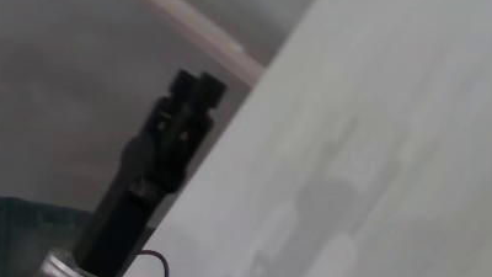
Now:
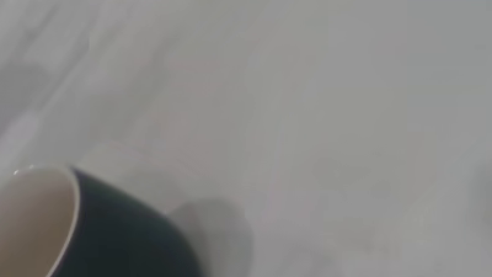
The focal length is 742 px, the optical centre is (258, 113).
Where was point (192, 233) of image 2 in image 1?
out of view
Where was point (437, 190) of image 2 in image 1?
out of view
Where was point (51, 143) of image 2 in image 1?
[375, 274]
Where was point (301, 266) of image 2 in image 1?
out of view
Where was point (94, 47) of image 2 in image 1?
[408, 168]
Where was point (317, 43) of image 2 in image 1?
out of view
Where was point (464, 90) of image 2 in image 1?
out of view
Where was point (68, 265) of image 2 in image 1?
out of view
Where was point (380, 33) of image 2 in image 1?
out of view
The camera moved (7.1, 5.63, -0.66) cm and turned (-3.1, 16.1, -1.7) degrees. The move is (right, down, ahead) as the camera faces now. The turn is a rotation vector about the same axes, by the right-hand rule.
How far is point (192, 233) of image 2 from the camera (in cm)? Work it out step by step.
Same point in image 1: out of view, so can't triangulate
Depth ≈ 36.5 cm
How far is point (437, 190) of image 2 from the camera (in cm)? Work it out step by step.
Same point in image 1: out of view, so can't triangulate
Depth ≈ 30.0 cm
